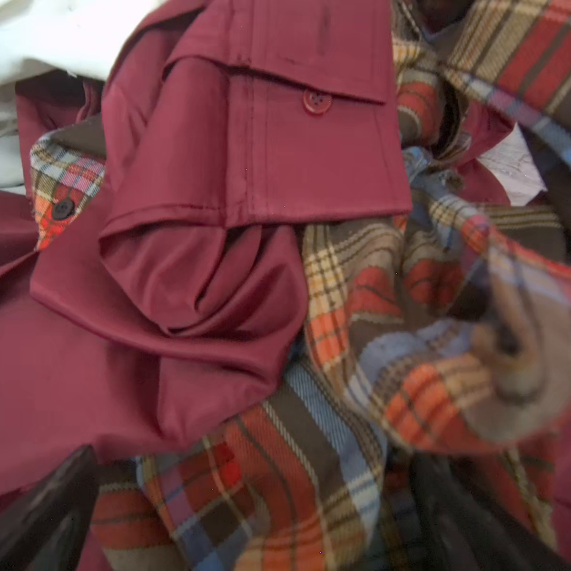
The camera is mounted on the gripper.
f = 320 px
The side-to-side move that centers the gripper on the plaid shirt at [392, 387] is 3.0 cm right.
